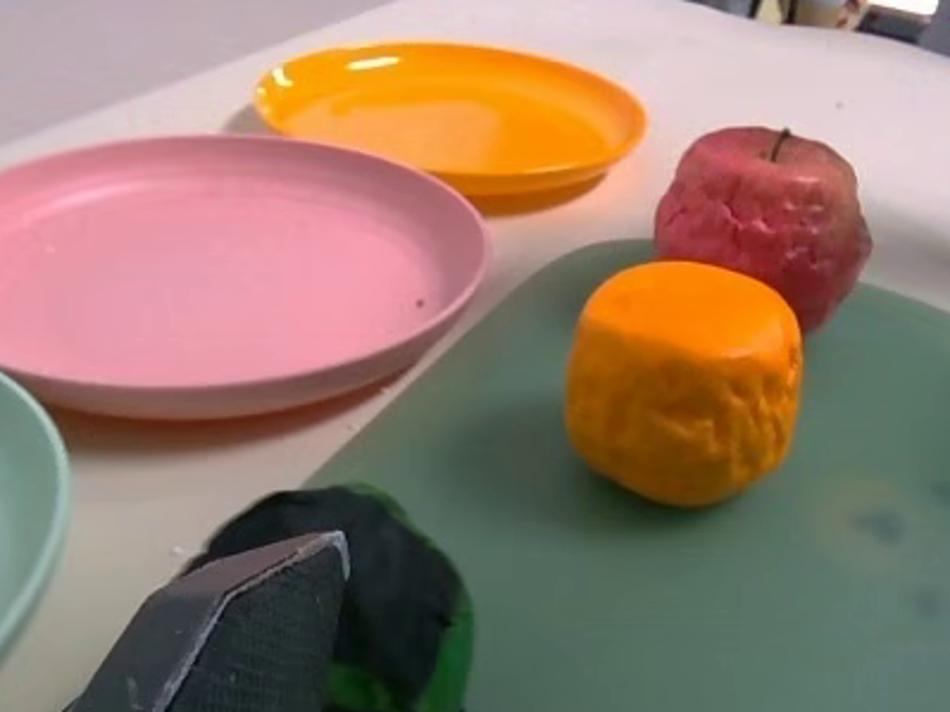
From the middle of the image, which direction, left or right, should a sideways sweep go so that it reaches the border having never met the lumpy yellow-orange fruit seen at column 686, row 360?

Left

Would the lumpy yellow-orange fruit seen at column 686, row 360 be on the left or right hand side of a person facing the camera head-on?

Left

